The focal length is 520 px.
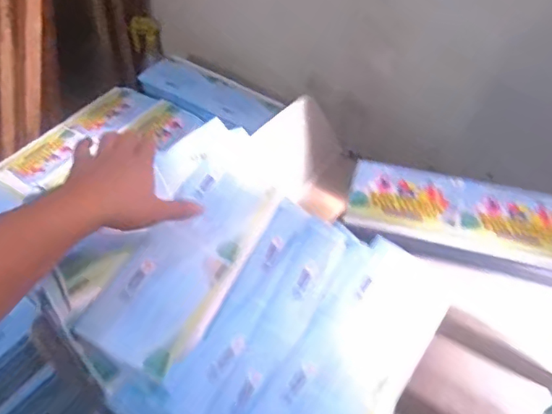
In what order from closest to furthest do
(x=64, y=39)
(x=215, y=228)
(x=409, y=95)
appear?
1. (x=215, y=228)
2. (x=409, y=95)
3. (x=64, y=39)

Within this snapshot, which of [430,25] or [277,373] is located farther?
[430,25]

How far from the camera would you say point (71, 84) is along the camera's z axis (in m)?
1.150

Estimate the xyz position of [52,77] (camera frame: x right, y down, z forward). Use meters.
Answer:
(-0.485, -0.282, 1.124)

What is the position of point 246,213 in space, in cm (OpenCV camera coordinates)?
(-3.8, 0.8, 66.5)

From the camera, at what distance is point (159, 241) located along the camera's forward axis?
0.595 meters

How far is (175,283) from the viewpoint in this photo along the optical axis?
583 millimetres

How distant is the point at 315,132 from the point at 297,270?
11.41 inches

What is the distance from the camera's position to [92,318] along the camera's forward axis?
0.542 meters

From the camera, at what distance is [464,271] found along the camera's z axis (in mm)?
675

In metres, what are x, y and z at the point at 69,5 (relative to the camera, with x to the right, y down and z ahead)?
(-0.424, -0.413, 1.057)

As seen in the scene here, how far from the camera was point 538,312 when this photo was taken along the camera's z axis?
0.627 m

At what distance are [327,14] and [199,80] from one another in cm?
31.8

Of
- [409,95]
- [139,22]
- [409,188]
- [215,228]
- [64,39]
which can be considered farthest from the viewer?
[139,22]

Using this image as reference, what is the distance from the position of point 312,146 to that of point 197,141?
22.1 cm

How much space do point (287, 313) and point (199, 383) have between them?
0.409ft

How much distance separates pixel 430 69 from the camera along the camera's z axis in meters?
0.913

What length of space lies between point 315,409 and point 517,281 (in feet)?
1.043

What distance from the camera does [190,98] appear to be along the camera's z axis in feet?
3.615

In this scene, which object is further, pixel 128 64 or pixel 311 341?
pixel 128 64

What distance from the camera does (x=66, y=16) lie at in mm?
1065

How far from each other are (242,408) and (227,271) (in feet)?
0.518

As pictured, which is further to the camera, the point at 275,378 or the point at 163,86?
the point at 163,86
